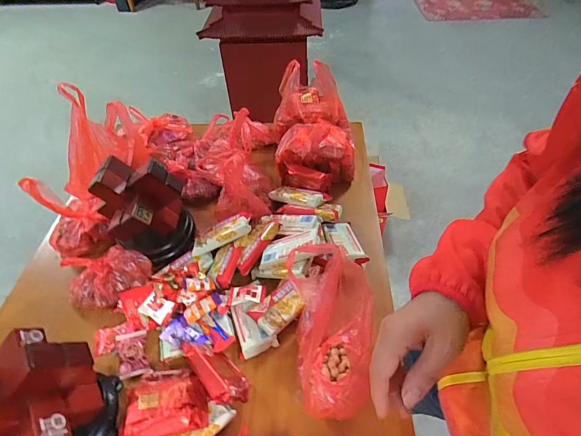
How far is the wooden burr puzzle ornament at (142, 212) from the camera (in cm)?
72.9
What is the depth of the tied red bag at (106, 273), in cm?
69.4
